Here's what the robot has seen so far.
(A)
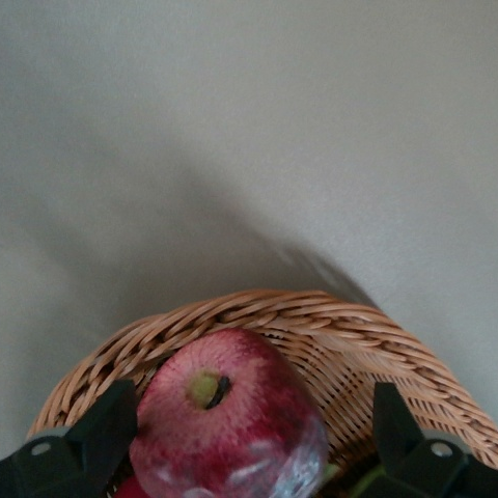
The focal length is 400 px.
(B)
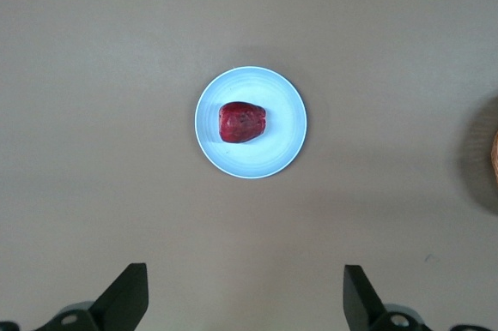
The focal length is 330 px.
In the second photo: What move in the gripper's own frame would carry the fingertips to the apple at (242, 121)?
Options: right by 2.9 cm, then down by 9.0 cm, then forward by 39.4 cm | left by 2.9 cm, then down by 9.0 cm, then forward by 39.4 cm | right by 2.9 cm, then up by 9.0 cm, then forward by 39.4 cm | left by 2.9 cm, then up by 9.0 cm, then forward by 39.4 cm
left by 2.9 cm, then up by 9.0 cm, then forward by 39.4 cm
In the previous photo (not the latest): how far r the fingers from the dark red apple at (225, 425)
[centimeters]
2.2 cm
